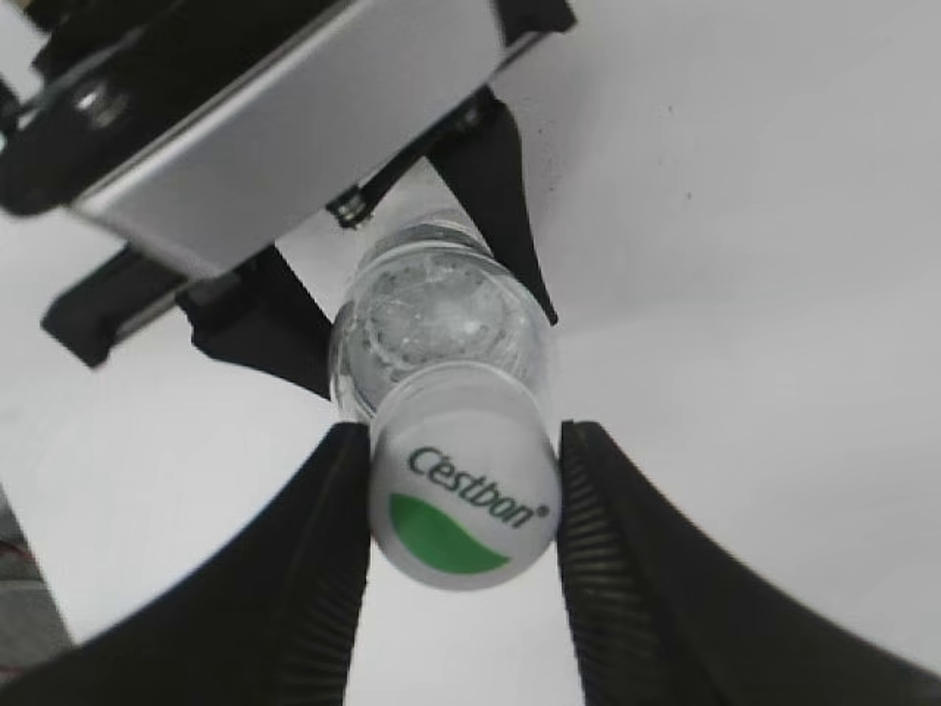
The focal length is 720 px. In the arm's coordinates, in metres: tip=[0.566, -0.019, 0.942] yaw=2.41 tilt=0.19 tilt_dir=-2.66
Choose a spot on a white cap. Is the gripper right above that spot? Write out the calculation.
White cap: pixel (463, 499)
Going straight down, the gripper lands at: (467, 477)
Error right in the image ≈ -0.001 m
Error up in the image ≈ 0.001 m
Image right, in the arm's axes = (cos(yaw), sin(yaw)) = (cos(2.41), sin(2.41)) = (-0.744, 0.668)
Image up, in the arm's axes = (-sin(yaw), cos(yaw)) = (-0.668, -0.744)
Move = error right · image right + error up · image up = -0.001 · (-0.744, 0.668) + 0.001 · (-0.668, -0.744) = (0.000, -0.001) m
Goal = tip + move = (0.566, -0.019) + (0.000, -0.001) = (0.566, -0.020) m
Distance to move = √(0.000² + (-0.001)²) = 0.001 m
Lined up (within 0.02 m)? 0.001 < 0.02, so yes
